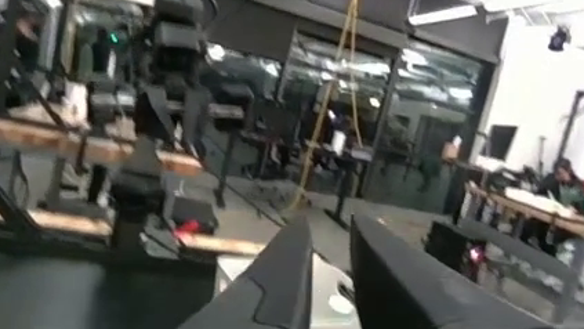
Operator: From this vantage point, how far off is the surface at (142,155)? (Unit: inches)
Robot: 28.8
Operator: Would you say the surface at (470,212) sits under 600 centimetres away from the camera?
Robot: yes
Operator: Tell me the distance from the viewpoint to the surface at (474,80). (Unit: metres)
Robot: 5.200
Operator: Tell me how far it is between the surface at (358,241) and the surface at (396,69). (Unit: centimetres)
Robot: 520.4
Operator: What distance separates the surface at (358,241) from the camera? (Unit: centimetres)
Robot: 9.3
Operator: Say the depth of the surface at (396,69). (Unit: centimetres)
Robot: 504.5
